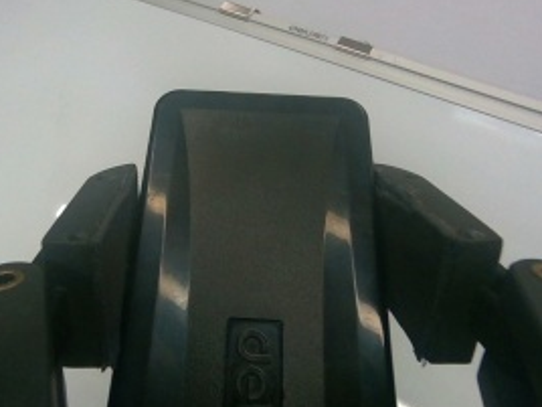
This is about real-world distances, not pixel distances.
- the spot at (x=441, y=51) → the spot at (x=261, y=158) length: 19.4 centimeters
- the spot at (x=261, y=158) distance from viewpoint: 9.7 centimeters
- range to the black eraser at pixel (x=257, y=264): 8.6 centimeters
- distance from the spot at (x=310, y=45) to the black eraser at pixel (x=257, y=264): 17.8 centimeters
